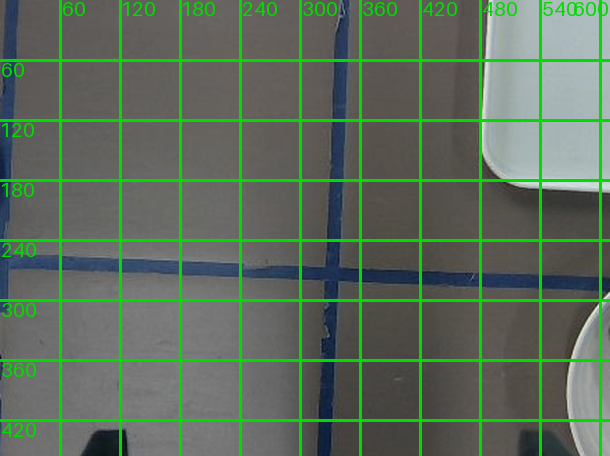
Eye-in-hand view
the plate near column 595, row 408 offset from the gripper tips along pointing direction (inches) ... 11.2
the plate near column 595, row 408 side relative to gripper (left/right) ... right
